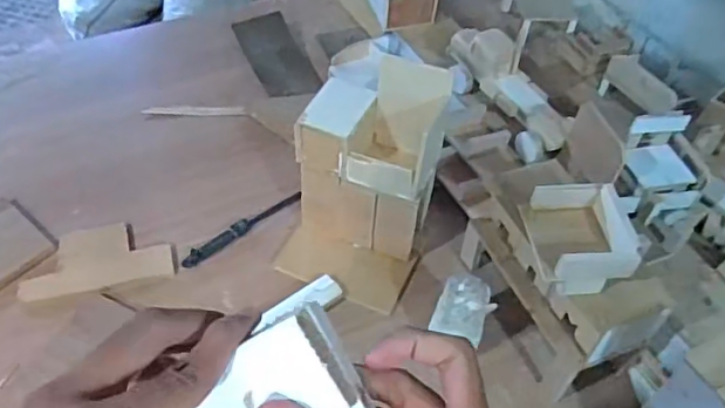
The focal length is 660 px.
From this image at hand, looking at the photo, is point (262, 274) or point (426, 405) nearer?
point (426, 405)

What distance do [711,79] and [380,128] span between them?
2.616 ft

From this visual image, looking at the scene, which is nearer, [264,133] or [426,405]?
[426,405]

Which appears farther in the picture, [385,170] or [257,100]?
[257,100]

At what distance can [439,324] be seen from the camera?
0.799m

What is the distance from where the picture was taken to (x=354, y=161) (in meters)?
0.838

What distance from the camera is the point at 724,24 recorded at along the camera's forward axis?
1.267 meters

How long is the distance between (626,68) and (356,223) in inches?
22.73

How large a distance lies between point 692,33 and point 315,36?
73.4 centimetres

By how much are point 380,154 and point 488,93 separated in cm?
22.8

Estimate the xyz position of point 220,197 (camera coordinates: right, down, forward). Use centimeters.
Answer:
(-21.4, -0.9, 100.0)

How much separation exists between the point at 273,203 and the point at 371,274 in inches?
7.53

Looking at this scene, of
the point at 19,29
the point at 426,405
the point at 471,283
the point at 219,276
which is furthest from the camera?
the point at 19,29

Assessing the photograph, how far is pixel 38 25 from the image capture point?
243.4 centimetres

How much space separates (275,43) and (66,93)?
378 mm

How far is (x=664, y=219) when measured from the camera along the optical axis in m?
0.925

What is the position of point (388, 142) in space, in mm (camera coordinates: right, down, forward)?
(35, -83, 905)

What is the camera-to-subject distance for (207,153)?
3.481 ft

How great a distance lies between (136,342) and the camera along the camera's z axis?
0.857ft

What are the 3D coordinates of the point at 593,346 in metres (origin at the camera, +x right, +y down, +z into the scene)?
(0.258, 0.159, 0.737)

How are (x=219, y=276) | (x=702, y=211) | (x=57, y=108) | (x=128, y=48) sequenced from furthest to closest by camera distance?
(x=128, y=48) → (x=57, y=108) → (x=702, y=211) → (x=219, y=276)

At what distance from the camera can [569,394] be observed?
82.0 centimetres

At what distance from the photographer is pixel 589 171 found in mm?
906
